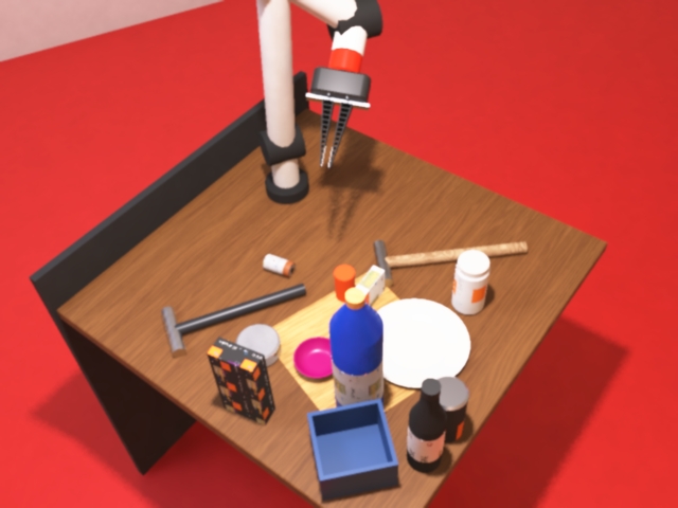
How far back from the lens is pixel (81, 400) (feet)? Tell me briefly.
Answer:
7.4 ft, roughly.
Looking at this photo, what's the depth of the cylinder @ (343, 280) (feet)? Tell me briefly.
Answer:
4.7 ft.
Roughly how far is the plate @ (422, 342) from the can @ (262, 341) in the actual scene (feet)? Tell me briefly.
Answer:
Just about 1.0 ft.
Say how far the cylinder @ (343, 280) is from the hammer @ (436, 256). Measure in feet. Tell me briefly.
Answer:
Just about 0.7 ft.
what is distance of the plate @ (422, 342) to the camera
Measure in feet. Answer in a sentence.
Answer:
The plate @ (422, 342) sits about 4.6 ft away.
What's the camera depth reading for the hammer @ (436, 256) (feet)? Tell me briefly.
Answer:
Roughly 5.0 ft.
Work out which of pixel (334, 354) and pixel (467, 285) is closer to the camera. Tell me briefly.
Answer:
Should be pixel (334, 354).
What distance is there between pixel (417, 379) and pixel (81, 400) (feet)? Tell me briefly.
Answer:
roughly 4.4 ft
